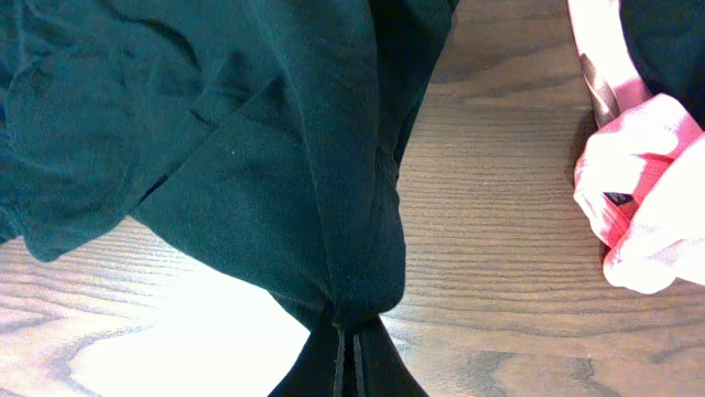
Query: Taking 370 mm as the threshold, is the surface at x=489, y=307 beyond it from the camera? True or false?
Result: false
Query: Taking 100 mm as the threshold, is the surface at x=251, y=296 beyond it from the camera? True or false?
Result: true
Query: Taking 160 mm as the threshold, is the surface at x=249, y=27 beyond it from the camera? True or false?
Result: true
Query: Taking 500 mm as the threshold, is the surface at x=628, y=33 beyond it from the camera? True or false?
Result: false
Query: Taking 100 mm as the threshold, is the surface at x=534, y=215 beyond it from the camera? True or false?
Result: true
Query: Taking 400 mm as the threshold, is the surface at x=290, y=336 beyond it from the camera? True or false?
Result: false
